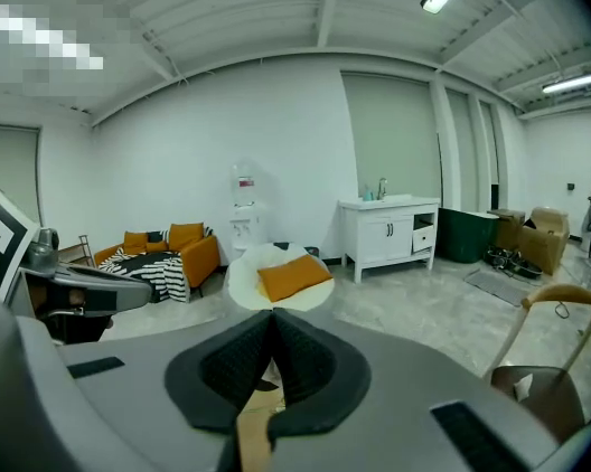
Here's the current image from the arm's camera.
Query: please estimate depth for the point at <341, 265>
1: 0.99 meters
2: 4.39 meters
3: 2.08 meters
4: 9.26 meters
Result: 3: 2.08 meters
Query: What's the as-the-crow-flies distance from the point at <341, 265> to the point at <375, 209>?
1: 0.85 meters
2: 1.84 meters
Result: 1: 0.85 meters
Query: How far away from the viewer does the point at <234, 200> sit?
1: 2.49 meters
2: 1.67 meters
Result: 2: 1.67 meters
Query: How far back from the lens is the point at <235, 176>?
1: 1.10 meters
2: 0.78 meters
3: 1.55 meters
Result: 3: 1.55 meters
Query: Is the point at <123, 245> more than 0.8 meters from where the picture was taken?
1: No
2: Yes
Result: 2: Yes
Query: How far is it from the point at <241, 229> over to the point at <234, 200>?
1: 1.50 meters
2: 0.70 meters
3: 0.33 meters
Result: 3: 0.33 meters
Query: Looking at this photo, what's the depth of the point at <241, 229>?
1: 0.39 meters
2: 1.63 meters
3: 0.79 meters
4: 3.36 meters
Result: 2: 1.63 meters
Query: Along the viewing direction, how far away is the point at <195, 227>?
1: 1.81 meters
2: 3.55 meters
Result: 1: 1.81 meters
